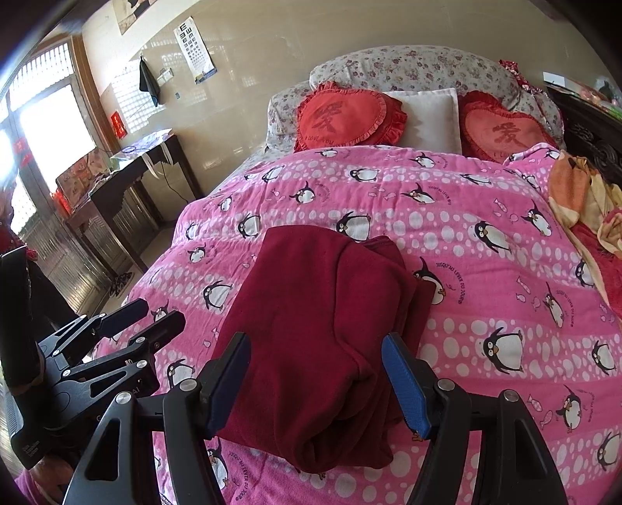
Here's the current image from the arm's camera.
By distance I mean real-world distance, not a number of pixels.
Work out how far pixel (481, 176) is from pixel (191, 390).
=> 433 millimeters
What's the depth of pixel (191, 390) in this frame?
=> 67 millimeters
Estimate how far from the lens pixel (179, 255) is.
=> 419 millimeters
Find the distance between pixel (394, 152) and pixel (330, 450).
=> 487 millimeters
Find the distance between pixel (330, 450) and the camera.
=> 129 millimeters
Estimate the distance that separates pixel (179, 255) and pixel (326, 197).
=> 302 millimeters
Answer this for the image: pixel (481, 176) closer to the camera than pixel (373, 472)?
=> no
